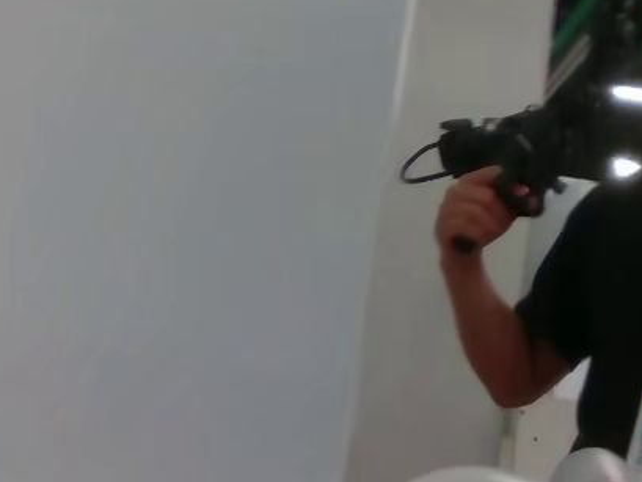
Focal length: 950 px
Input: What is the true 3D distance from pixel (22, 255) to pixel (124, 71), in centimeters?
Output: The distance is about 15.6 cm.
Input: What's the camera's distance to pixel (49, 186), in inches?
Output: Looks like 27.9 in.
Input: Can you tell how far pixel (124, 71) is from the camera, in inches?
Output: 28.2 in or so.
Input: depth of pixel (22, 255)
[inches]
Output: Looks like 27.7 in.
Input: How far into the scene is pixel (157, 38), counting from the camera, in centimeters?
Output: It's roughly 71.9 cm from the lens.
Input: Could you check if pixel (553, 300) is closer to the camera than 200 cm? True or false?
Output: true
